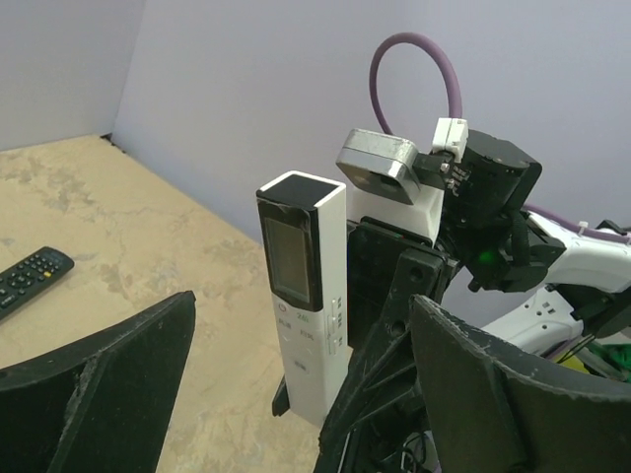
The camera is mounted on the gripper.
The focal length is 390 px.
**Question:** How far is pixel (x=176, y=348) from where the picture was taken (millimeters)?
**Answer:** 129 mm.

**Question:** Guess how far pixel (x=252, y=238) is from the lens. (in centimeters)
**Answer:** 86.8 cm.

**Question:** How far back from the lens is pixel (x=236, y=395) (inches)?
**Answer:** 20.7 in.

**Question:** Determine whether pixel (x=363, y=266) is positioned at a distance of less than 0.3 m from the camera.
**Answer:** Yep.

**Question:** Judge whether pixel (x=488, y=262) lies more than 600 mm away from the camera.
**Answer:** Nope.

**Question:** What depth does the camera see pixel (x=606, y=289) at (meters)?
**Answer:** 0.440 m.

